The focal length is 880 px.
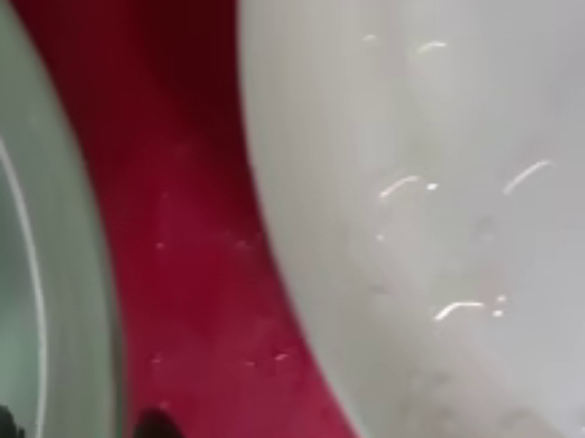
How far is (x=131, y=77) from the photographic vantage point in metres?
0.12

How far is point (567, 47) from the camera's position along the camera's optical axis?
0.389 feet

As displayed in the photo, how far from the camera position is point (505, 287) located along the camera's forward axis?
12.6cm

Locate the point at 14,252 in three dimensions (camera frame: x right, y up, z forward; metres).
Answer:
(-0.040, -0.005, 0.122)

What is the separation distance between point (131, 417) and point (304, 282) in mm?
37

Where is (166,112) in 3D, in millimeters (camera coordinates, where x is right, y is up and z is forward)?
(-17, 15, 121)

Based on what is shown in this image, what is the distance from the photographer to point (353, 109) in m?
0.11

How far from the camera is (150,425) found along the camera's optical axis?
8.8cm

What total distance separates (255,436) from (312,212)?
0.04 meters

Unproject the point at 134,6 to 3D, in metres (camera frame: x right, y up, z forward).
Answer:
(-0.021, 0.029, 0.117)

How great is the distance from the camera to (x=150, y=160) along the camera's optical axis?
0.400 feet

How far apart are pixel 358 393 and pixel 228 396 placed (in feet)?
0.08

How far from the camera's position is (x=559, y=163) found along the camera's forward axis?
0.12m

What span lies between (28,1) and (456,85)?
57 mm

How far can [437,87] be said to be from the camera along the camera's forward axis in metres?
0.12

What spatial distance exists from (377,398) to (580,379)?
30 millimetres

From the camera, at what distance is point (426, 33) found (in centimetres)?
11.5

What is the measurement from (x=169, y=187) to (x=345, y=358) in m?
0.03
